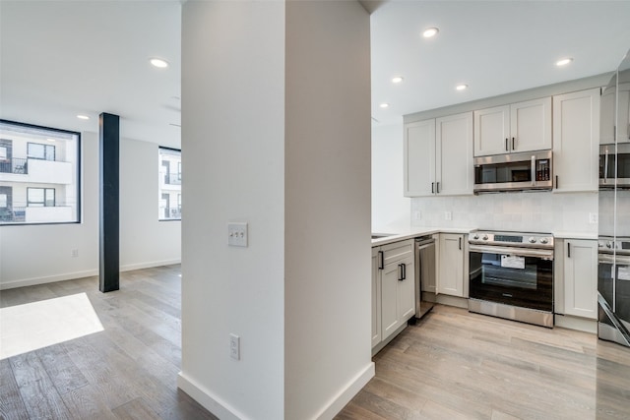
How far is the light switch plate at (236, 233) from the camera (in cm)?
146.4
